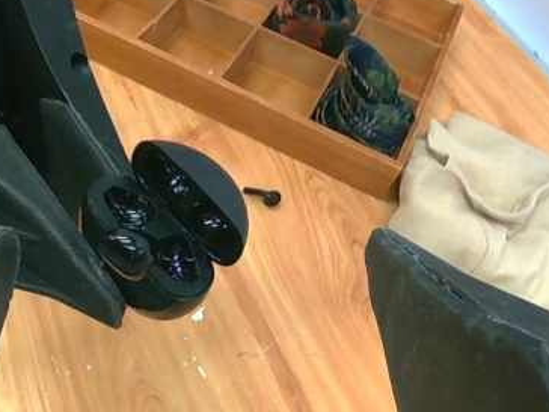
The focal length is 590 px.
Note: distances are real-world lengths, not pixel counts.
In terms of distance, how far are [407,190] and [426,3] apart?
10.89 inches

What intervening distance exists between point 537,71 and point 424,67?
0.521 ft

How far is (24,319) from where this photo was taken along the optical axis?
40.8 cm

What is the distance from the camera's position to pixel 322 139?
505mm

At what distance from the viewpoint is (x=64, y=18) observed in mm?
194

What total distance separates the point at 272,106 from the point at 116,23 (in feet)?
0.65

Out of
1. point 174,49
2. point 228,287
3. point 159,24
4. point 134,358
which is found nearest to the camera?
point 134,358

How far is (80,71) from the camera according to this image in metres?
0.20

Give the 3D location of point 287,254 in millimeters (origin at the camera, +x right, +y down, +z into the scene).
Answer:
(9, 39, 486)

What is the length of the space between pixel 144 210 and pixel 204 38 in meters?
0.44

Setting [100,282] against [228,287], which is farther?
[228,287]

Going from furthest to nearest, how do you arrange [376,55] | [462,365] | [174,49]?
[174,49] > [376,55] > [462,365]

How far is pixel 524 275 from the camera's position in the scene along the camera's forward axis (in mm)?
481

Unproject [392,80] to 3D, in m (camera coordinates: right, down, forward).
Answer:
(0.100, -0.107, 0.507)

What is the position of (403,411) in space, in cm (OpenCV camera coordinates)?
(2.7, 4.3, 13.0)

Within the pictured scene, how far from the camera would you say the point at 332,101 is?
20.62 inches

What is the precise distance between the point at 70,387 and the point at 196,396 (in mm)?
86

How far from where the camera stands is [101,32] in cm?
51.2

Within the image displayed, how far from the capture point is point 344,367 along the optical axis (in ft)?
1.47

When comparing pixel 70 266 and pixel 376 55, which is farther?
pixel 376 55

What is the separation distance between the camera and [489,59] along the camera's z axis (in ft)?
2.23

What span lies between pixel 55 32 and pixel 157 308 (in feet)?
0.33
